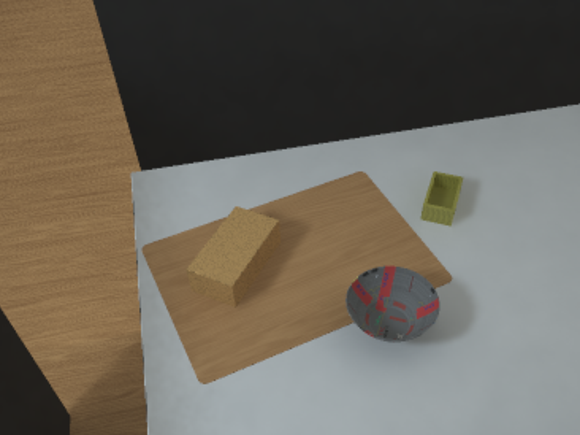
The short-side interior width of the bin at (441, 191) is 4.2 cm.
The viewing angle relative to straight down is 45 degrees.
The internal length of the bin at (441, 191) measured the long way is 7.9 cm.
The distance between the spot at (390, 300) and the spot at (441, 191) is 27.3 cm.
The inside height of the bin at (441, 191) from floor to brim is 2.9 cm.
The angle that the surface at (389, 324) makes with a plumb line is 90 degrees.
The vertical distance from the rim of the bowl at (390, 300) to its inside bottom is 5.2 cm.
